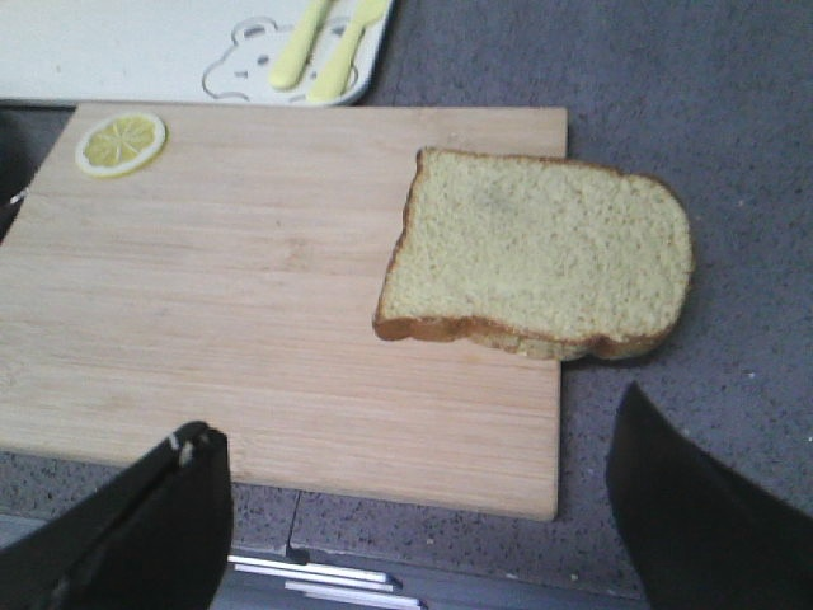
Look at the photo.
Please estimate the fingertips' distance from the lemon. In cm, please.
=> Approximately 36.0 cm.
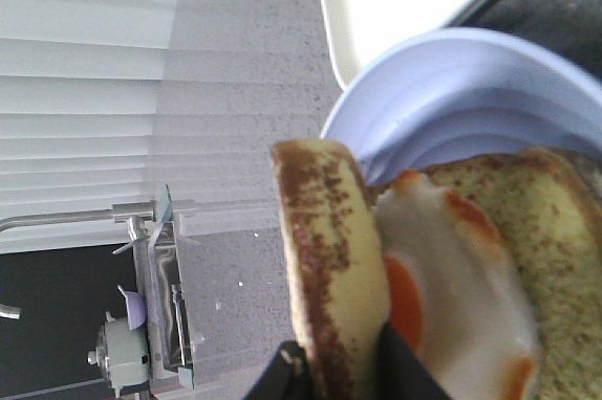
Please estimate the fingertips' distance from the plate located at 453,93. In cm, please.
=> Approximately 11.2 cm.
